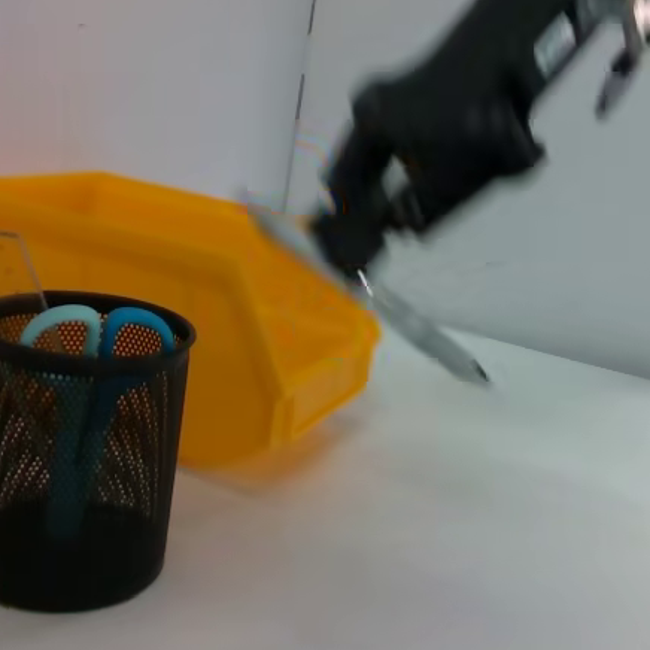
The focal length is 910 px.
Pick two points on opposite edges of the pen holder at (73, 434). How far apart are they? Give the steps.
Real size ≈ 12.9 cm
Opposite edges: (74, 611), (83, 295)
Size in pixels = √((83 - 74)² + (611 - 295)²) = 316 px
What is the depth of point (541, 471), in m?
0.56
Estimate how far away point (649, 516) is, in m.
0.52
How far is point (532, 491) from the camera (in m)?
0.53
